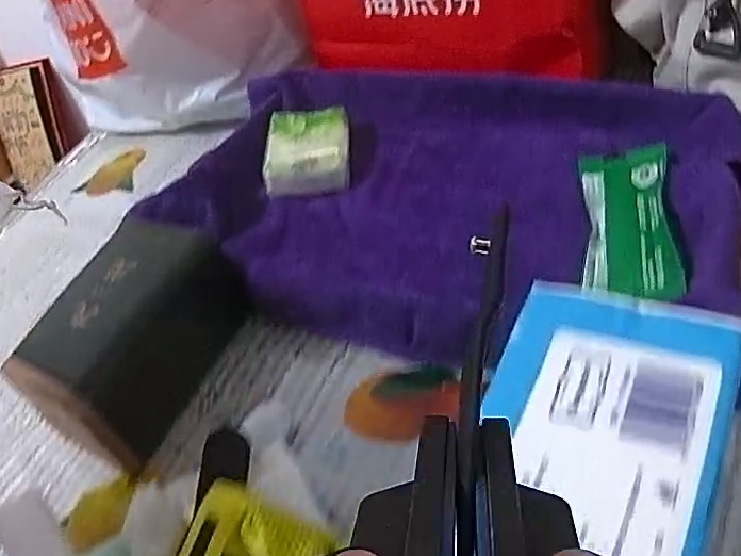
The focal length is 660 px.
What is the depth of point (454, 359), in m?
0.312
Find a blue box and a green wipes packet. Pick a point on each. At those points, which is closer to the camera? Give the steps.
Blue box: pixel (622, 408), depth ≈ 21.7 cm
Green wipes packet: pixel (632, 227), depth ≈ 34.8 cm
Comparison: 21.7 < 34.8
Closer: blue box
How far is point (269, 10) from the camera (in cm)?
50.2
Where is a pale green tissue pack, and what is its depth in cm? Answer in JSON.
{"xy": [308, 152], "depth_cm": 42.1}
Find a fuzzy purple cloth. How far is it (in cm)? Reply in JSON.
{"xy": [473, 195], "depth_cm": 40.6}
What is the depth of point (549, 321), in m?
0.250
